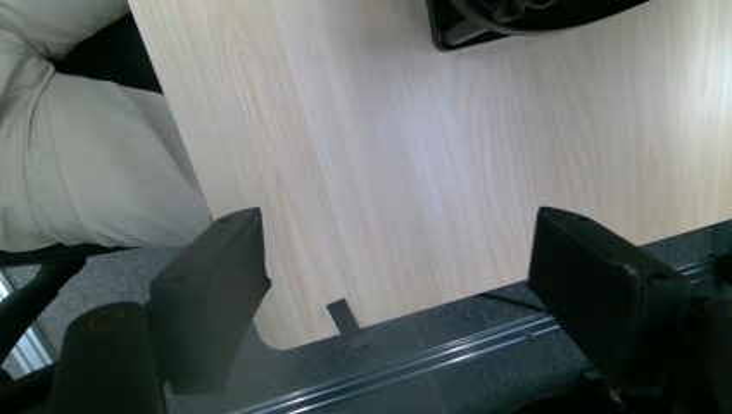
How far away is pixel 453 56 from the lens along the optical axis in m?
0.329

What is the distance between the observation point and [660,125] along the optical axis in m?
0.365

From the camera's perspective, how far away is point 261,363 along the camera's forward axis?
1.127m

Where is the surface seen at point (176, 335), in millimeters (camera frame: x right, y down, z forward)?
(-34, 23, 68)

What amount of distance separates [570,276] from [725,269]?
1520 millimetres

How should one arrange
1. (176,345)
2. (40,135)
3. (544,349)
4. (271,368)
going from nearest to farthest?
1. (176,345)
2. (40,135)
3. (271,368)
4. (544,349)

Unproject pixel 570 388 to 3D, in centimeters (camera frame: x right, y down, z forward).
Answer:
(69.6, 62.0, 126.3)

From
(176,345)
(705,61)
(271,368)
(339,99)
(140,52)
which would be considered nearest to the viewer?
(176,345)

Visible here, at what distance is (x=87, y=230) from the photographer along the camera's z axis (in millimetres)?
401

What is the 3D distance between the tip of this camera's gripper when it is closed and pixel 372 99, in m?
0.243

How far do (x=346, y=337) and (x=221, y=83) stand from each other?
271 millimetres

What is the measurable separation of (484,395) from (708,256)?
0.855m

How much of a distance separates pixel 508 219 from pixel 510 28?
0.660 feet

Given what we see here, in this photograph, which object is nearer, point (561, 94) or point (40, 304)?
point (561, 94)

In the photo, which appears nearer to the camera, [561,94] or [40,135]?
[561,94]

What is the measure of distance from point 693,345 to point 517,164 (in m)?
0.320

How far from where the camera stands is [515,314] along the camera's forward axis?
1172mm

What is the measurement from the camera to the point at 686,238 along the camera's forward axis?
1184 mm

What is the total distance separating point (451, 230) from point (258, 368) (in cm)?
97.9

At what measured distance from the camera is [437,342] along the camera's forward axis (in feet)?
3.828

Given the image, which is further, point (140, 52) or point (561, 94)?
point (140, 52)

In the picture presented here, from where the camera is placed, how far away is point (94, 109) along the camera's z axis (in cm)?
39.9

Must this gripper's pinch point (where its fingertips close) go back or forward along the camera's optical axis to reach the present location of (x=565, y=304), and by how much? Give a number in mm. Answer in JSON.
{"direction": "back", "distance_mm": 27}

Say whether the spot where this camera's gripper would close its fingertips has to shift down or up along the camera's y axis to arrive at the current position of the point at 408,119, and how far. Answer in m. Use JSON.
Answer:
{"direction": "up", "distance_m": 0.085}

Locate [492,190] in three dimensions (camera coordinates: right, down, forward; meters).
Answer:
(0.124, -0.016, 0.366)

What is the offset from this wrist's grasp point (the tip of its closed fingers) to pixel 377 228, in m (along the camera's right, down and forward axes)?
(0.003, 0.015, 0.253)

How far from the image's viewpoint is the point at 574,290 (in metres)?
0.083
